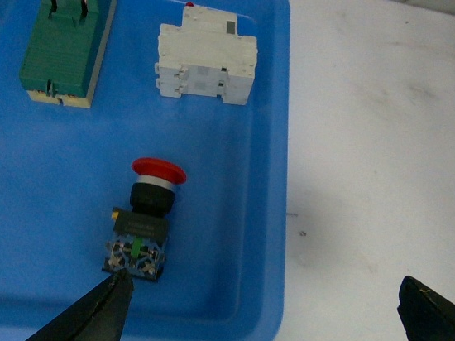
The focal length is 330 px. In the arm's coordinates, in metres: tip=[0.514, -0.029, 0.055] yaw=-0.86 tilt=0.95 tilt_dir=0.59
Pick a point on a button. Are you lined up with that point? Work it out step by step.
Button: at (144, 218)
Spot straight below the gripper: (207, 314)
Gap right in the picture ≈ -0.046 m
Gap up in the picture ≈ 0.051 m
Picture right, in the arm's axes = (cos(yaw), sin(yaw)) = (cos(-0.86), sin(-0.86)) = (0.652, -0.758)
Picture up, in the arm's axes = (-sin(yaw), cos(yaw)) = (0.758, 0.652)
Move = gap right * picture right + gap up * picture up = -0.046 * (0.652, -0.758) + 0.051 * (0.758, 0.652) = (0.009, 0.068) m
Goal = tip + move = (0.514, -0.029) + (0.009, 0.068) = (0.523, 0.039) m
Distance to move = sqrt(0.009^2 + 0.068^2) = 0.069 m
Lined up (within 0.02 m)? 0.069 >= 0.02, so no
